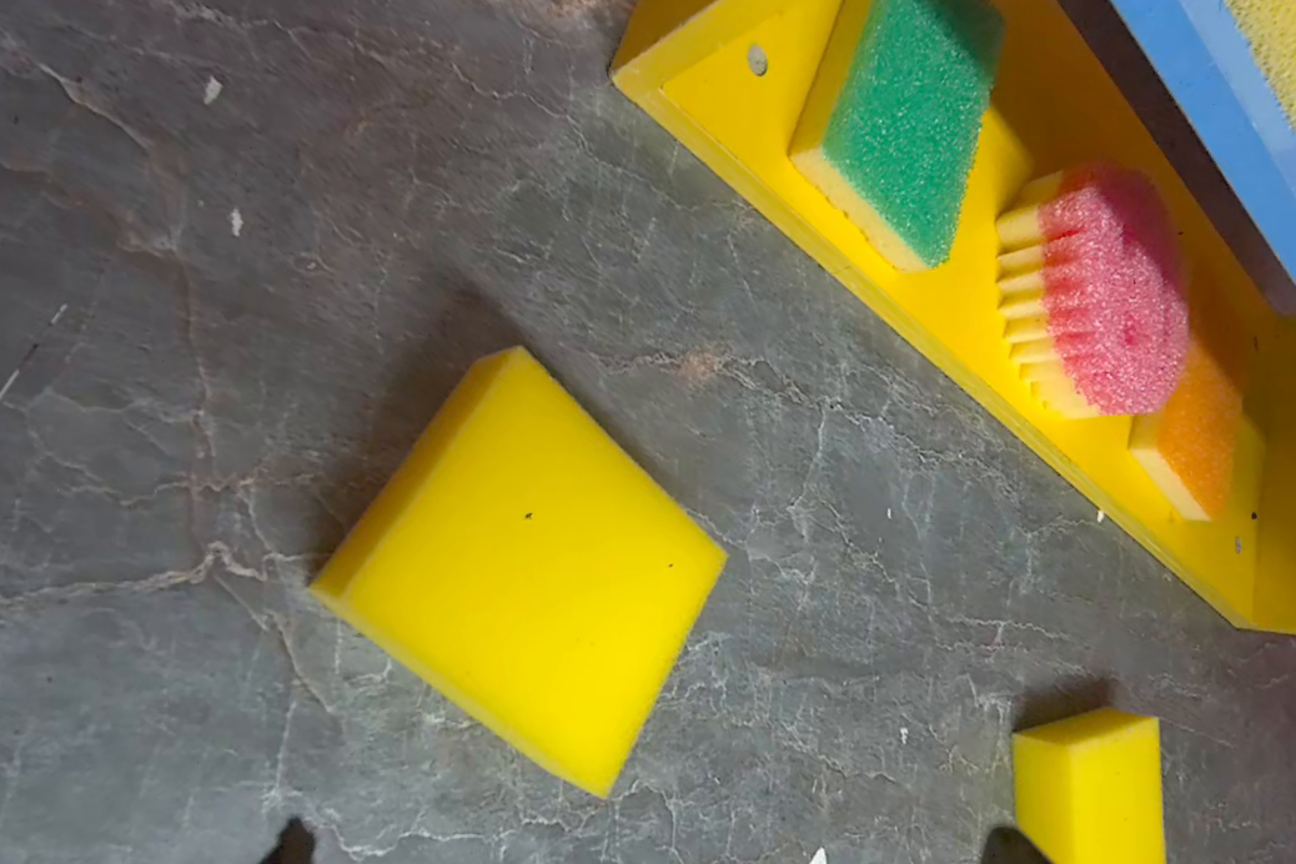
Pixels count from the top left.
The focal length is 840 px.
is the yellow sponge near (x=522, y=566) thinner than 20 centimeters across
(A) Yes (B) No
(A)
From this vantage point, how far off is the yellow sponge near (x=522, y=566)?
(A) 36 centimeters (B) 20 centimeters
(B)
